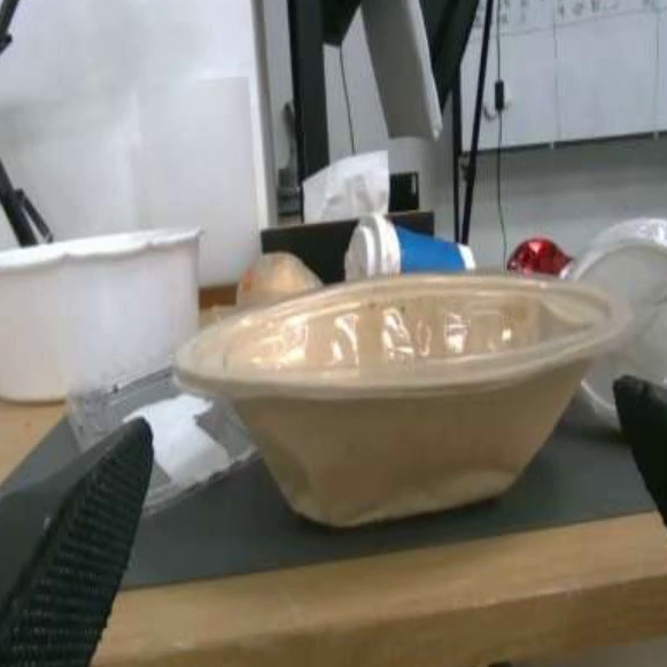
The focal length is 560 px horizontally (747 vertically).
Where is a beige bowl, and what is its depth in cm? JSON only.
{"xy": [392, 397], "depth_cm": 18.4}
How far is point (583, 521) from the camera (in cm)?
22.9
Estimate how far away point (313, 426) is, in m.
0.203
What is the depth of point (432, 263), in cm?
52.8
